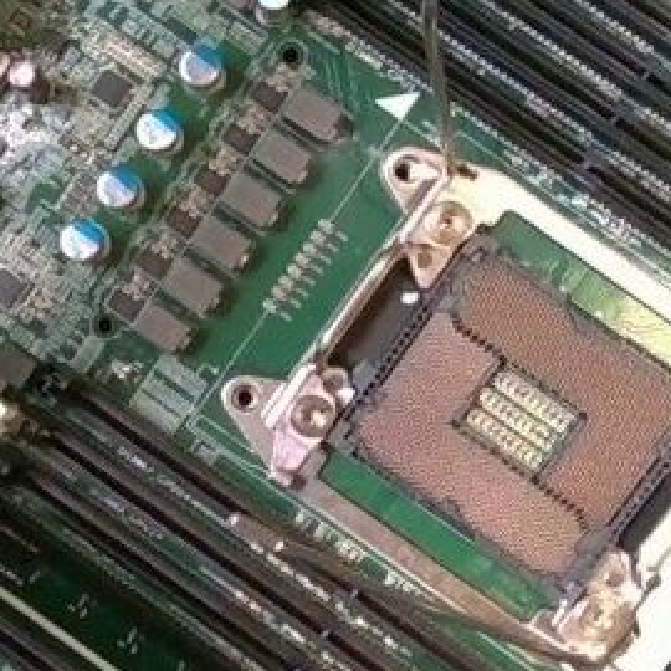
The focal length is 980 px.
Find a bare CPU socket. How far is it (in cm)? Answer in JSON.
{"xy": [523, 428], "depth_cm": 19.6}
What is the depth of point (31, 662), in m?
0.197
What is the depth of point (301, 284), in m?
0.199
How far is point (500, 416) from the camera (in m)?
0.197
